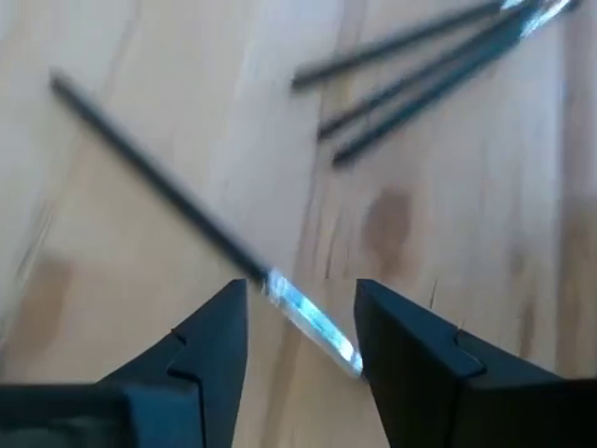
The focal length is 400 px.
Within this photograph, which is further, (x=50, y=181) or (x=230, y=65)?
(x=230, y=65)

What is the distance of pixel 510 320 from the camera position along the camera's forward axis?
14.4 cm

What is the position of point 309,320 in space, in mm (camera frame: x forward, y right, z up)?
(131, 3, -31)

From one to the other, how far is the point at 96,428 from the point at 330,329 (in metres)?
0.103

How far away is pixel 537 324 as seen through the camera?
0.476 feet

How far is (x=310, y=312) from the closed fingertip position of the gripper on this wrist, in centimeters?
2.4

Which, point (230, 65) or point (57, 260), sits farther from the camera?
point (230, 65)

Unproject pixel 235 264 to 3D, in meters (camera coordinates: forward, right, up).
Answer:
(0.131, -0.021, -0.013)

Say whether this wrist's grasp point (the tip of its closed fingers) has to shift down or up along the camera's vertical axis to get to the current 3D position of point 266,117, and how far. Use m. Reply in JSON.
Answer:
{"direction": "up", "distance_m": 0.058}

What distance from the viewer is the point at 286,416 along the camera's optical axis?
0.122 meters

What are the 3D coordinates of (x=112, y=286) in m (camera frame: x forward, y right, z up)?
(0.123, -0.059, -0.020)

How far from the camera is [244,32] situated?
0.158m

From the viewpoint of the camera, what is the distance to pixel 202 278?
0.129 meters

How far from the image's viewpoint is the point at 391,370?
3.24 inches

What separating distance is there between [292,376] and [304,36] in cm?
12.8

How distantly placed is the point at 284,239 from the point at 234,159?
0.034 meters

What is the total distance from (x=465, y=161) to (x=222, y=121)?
0.093 metres

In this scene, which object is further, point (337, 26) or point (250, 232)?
point (337, 26)

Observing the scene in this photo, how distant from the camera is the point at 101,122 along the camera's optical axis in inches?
5.35

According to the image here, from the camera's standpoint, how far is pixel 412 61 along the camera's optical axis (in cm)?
16.7

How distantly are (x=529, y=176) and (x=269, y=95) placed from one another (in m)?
0.105

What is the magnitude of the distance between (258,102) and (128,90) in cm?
4.7

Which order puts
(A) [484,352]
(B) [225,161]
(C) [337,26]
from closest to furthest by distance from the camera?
(A) [484,352] < (B) [225,161] < (C) [337,26]

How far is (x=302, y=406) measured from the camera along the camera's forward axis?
12.4cm

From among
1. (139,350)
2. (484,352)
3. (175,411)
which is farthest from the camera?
(139,350)

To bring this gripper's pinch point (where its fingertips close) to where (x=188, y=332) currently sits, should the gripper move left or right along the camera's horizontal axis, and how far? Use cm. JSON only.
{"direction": "left", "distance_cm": 2.2}

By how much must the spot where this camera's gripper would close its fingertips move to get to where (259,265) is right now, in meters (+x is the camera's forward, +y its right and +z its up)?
(0.023, -0.016, 0.005)
